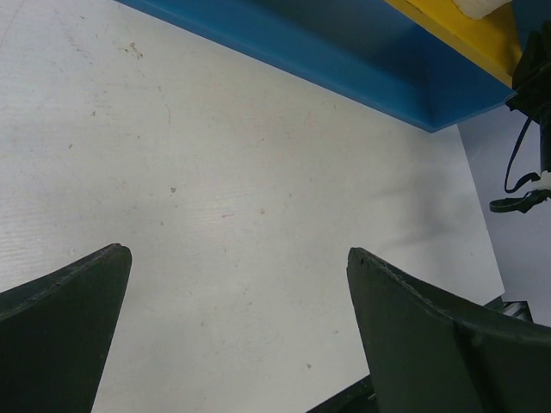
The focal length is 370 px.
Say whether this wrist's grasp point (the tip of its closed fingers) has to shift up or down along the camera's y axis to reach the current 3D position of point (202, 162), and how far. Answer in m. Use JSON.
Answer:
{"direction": "up", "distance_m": 0.059}

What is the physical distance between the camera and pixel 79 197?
0.862ft

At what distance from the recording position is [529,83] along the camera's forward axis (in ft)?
1.381

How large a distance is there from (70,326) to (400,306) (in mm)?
89

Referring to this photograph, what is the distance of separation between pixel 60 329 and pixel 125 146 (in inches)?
8.88

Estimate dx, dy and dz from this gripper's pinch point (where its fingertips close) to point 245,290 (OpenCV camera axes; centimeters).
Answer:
(-1.2, 5.7, 18.6)

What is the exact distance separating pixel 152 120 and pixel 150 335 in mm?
177

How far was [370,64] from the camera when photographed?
534mm

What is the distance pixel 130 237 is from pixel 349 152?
296 mm

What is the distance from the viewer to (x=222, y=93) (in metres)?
0.368

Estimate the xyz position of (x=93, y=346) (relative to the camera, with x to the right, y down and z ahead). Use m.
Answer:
(-0.057, 0.044, 0.112)

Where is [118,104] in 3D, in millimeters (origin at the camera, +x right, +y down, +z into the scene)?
(-129, -84, 297)

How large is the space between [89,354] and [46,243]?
6.58 inches

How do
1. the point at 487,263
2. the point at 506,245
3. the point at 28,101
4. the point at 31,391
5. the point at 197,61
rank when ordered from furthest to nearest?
the point at 506,245 > the point at 487,263 > the point at 197,61 > the point at 28,101 > the point at 31,391

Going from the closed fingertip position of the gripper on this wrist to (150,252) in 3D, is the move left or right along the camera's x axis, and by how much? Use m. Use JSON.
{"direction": "left", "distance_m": 0.083}

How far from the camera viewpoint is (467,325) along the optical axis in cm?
7.4

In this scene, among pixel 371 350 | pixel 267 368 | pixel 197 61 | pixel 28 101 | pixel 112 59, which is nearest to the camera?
pixel 371 350

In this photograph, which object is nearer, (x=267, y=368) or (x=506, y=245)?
(x=267, y=368)

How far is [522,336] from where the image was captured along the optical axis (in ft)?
0.207

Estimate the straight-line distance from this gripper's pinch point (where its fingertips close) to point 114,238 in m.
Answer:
0.163

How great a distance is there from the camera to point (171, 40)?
0.344m

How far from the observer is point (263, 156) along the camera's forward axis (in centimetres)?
38.3

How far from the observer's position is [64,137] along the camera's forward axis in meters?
0.265

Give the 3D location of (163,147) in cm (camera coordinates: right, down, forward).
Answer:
(-9.7, -5.1, 31.4)

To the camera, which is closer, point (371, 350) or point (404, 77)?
point (371, 350)

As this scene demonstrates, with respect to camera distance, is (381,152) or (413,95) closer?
(381,152)

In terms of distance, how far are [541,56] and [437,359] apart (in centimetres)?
48.6
